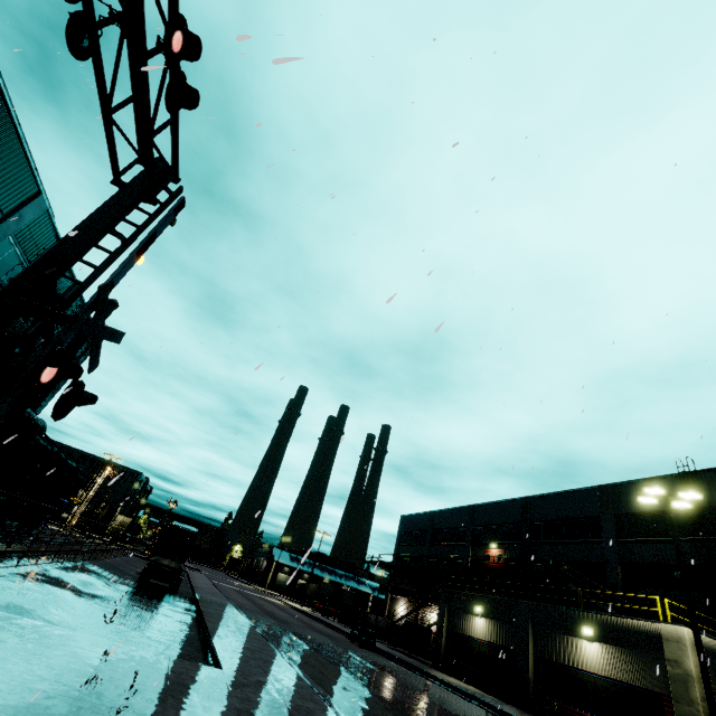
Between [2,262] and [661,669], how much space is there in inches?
1433

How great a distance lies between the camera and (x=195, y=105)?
652 centimetres

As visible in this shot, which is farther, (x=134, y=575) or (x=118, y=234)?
(x=134, y=575)

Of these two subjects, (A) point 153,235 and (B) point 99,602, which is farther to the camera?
(B) point 99,602

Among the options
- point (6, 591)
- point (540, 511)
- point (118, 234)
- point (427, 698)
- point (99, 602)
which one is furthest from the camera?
point (540, 511)

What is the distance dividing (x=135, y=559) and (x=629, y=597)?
46746 mm

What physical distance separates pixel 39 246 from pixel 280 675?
24.7 m

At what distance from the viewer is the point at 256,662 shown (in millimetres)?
10195

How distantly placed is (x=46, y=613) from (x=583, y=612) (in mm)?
22824

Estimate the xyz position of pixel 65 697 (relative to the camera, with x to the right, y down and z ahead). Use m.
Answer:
(-3.95, 4.59, 4.84)

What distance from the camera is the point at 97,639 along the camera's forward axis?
7.68m

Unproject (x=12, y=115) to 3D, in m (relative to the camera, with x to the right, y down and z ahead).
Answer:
(-14.88, -10.44, 15.43)

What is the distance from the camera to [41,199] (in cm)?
1897

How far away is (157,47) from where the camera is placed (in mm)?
5906

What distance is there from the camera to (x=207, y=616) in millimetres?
15352

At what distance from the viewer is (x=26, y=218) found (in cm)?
1859

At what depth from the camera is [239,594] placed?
40.0 metres

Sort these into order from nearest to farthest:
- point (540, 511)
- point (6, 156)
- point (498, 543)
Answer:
point (6, 156), point (540, 511), point (498, 543)

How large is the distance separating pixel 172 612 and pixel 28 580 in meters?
7.12

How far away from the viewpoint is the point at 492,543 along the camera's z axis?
36469 millimetres

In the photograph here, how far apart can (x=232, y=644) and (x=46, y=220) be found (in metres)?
23.4

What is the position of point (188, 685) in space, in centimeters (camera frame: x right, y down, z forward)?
(-320, 618, 676)
